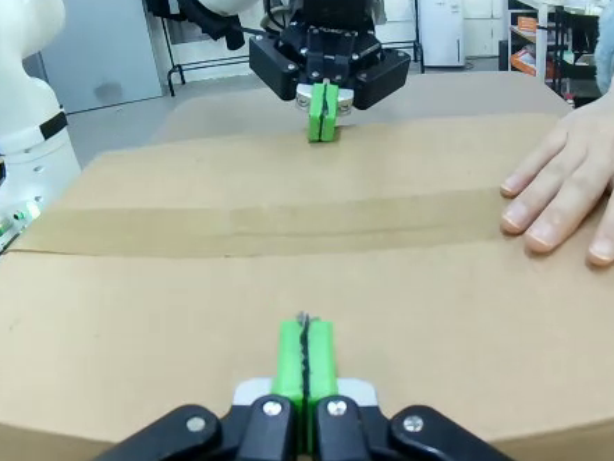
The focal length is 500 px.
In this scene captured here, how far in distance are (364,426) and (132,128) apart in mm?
3536

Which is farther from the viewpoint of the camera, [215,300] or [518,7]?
[518,7]

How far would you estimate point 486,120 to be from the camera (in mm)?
333

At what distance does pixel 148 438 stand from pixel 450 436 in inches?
2.50

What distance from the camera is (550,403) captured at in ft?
0.456

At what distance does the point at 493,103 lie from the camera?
63.3 cm

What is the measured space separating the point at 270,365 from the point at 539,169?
0.566 ft

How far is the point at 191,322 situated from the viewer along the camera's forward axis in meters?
0.191

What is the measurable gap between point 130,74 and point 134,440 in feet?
13.632

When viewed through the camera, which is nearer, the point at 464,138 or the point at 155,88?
the point at 464,138

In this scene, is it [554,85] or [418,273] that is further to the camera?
[554,85]

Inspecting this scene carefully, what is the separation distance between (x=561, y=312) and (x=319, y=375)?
10.7 cm

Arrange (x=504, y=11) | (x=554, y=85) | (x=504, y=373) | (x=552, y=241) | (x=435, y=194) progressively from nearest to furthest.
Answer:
(x=504, y=373)
(x=552, y=241)
(x=435, y=194)
(x=554, y=85)
(x=504, y=11)

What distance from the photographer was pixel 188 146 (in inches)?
13.68

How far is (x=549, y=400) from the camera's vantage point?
0.459 feet

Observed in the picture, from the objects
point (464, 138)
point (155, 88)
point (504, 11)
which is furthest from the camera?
point (155, 88)

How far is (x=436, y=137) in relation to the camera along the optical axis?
31.7 cm

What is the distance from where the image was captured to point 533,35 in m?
2.537

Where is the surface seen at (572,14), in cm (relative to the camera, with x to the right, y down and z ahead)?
(141.6, -111.0, 217.8)

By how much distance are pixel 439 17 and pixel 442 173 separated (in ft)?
11.992

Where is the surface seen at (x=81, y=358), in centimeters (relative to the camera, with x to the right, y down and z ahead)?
(-8.8, 5.1, 17.6)

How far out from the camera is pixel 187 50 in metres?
3.918

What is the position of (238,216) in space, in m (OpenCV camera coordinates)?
(-0.036, -0.007, 0.258)
